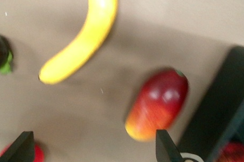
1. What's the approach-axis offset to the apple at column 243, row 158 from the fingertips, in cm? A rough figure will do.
12 centimeters
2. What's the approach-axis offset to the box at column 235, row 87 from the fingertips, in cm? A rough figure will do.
8 centimeters
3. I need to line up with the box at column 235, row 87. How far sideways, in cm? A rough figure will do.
right by 16 centimeters
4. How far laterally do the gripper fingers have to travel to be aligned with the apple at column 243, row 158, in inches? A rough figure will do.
right by 8 inches
